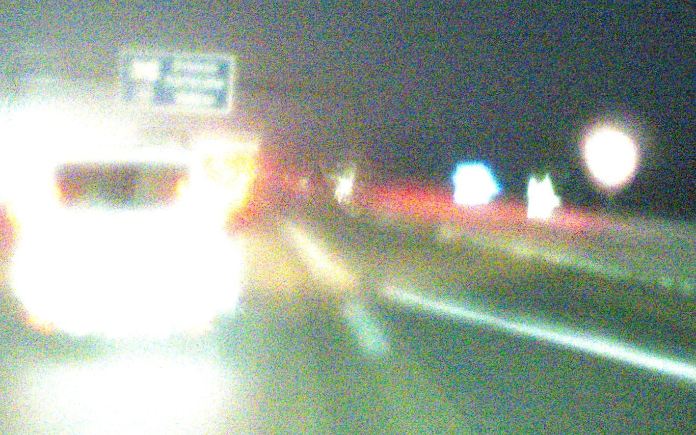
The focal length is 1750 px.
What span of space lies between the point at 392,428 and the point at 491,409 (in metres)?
1.16

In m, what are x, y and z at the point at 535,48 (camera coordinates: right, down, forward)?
(3.32, -2.99, 31.04)

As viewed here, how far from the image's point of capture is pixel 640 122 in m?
30.9

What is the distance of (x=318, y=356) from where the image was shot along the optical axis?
49.0 feet

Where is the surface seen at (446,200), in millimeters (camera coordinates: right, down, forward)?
(2601, -431, 46341)

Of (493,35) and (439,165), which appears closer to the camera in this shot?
(493,35)

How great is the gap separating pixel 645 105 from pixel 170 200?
1870 cm

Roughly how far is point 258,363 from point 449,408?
2.64m

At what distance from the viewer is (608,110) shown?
102 feet

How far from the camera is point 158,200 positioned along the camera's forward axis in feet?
44.3

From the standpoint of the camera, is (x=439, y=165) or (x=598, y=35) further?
(x=439, y=165)

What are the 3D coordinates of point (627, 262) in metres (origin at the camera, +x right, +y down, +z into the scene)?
(4.95, 0.79, 31.02)

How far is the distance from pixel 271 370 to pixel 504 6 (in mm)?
18389

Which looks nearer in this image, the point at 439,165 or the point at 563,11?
the point at 563,11

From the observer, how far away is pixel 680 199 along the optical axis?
31.0 metres

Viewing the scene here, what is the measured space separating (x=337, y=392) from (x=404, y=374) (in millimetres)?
1037

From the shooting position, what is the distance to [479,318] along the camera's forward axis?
20.1 m

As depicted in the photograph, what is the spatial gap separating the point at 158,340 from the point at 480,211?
33.3 meters

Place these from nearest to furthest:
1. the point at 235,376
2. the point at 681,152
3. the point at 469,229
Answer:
the point at 235,376 < the point at 681,152 < the point at 469,229

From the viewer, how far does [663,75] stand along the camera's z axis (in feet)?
101

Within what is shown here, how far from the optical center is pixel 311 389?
12.6m

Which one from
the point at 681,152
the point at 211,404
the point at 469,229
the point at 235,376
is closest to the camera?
the point at 211,404

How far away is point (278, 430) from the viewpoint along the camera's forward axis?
10604 mm
